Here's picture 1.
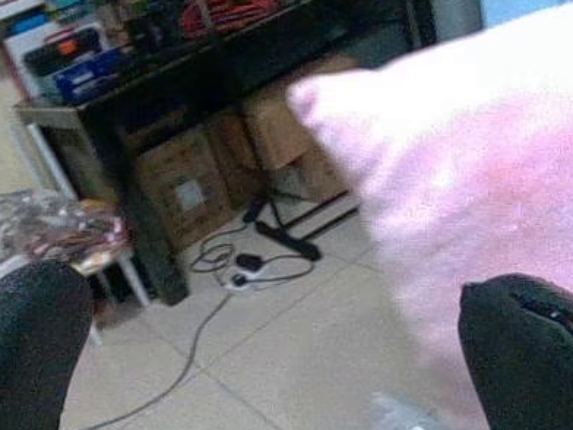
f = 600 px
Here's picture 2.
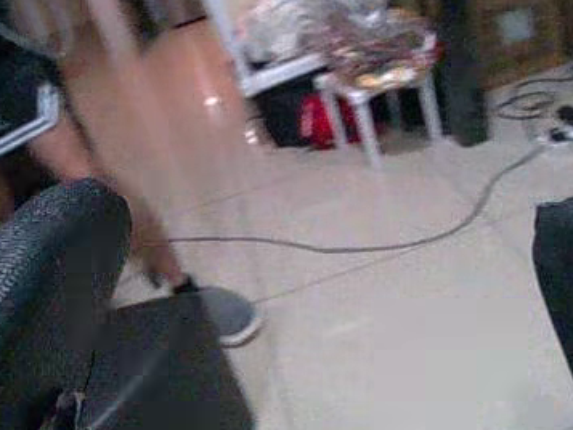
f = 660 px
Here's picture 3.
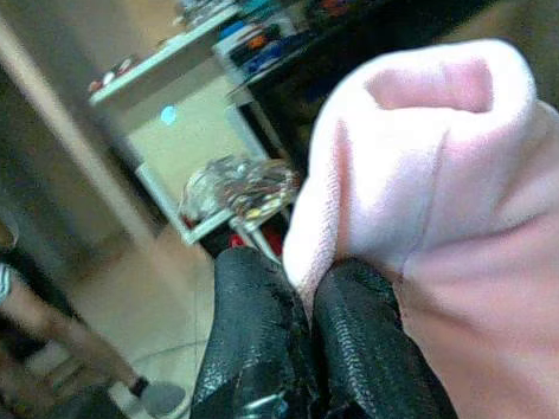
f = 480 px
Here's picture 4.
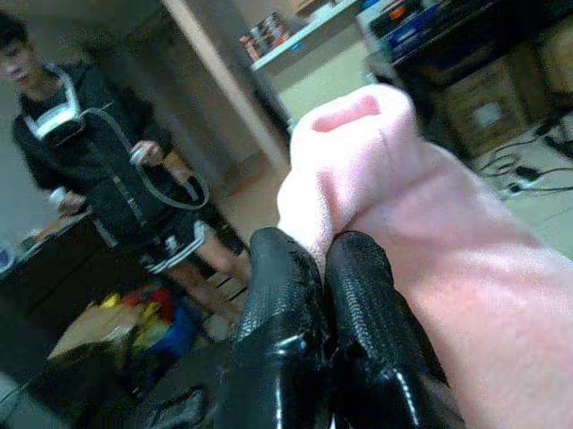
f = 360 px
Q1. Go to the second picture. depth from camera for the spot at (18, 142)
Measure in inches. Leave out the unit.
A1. 46.0

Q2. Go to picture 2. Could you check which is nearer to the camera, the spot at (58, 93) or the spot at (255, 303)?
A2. spot at (58, 93)

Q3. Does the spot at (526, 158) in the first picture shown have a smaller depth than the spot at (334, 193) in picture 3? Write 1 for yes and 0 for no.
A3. 0

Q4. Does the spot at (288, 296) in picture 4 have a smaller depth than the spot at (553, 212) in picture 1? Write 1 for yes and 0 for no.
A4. 1

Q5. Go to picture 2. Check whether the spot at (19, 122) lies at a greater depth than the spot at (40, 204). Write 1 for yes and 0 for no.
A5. 1

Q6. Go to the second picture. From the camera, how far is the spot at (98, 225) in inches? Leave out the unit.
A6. 3.5

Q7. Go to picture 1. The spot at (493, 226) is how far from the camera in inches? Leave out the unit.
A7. 9.4

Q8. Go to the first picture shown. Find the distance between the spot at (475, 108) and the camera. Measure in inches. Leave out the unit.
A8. 9.6

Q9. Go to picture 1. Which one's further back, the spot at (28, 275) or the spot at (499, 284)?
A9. spot at (499, 284)

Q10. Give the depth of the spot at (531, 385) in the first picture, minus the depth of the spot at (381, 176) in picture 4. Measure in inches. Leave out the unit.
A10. -1.3

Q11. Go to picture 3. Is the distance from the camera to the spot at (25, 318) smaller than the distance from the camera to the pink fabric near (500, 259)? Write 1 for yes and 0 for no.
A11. 0

